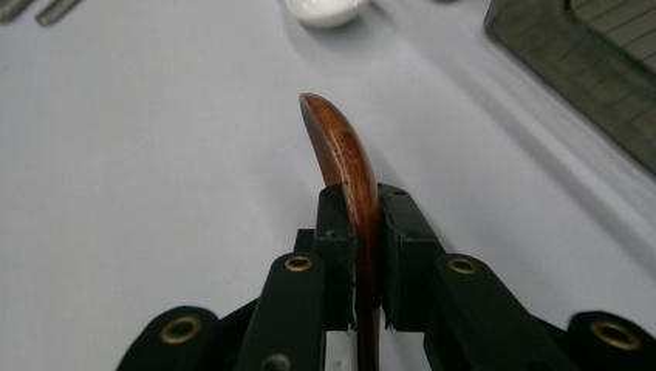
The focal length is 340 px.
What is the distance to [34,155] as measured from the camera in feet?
0.539

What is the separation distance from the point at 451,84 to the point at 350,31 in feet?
0.203

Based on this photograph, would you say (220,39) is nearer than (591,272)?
No

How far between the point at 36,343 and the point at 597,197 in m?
0.218

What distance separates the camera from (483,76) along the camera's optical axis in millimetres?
159

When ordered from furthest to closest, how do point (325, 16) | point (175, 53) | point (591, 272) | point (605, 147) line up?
point (175, 53) → point (325, 16) → point (605, 147) → point (591, 272)

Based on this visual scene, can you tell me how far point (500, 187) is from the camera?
13.3cm

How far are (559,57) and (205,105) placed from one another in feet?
0.526

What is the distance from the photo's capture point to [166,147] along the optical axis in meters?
0.158

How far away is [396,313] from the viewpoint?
73 millimetres

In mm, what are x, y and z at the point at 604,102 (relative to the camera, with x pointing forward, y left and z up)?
(131, -108, 33)

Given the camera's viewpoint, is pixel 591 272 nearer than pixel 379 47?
Yes

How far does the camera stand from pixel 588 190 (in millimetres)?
129

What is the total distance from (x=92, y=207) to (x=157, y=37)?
10.7cm

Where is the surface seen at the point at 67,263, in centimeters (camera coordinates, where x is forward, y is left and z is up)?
(13.7, 10.7, -3.2)

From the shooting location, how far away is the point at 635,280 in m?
0.113

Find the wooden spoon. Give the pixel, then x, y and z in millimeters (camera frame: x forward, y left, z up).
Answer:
(341, 155), at (91, -4, 8)

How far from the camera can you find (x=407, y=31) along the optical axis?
17.6 cm
